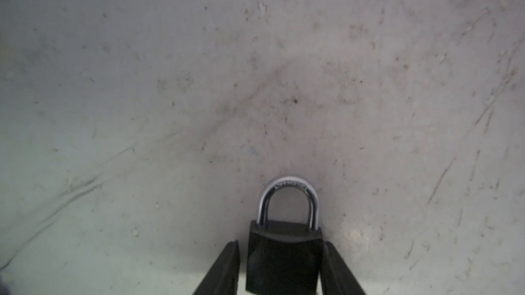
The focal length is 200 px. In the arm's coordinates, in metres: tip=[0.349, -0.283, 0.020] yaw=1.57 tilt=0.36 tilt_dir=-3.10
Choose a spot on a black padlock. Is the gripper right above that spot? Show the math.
Black padlock: at (283, 261)
Spot straight below the gripper: (280, 256)
Error right in the image: about 0.001 m
Error up in the image: about 0.004 m
Image right, in the arm's axes = (cos(yaw), sin(yaw)) = (cos(1.57), sin(1.57)) = (0.001, 1.000)
Image up, in the arm's axes = (-sin(yaw), cos(yaw)) = (-1.000, 0.001)
Move = error right * image right + error up * image up = 0.001 * (0.001, 1.000) + 0.004 * (-1.000, 0.001) = (-0.004, 0.001) m
New position = tip + move = (0.349, -0.283) + (-0.004, 0.001) = (0.345, -0.282) m
Length of the move = sqrt((-0.004)^2 + 0.001^2) = 0.004 m
Lined up (within 0.02 m)? 0.004 < 0.02, so yes
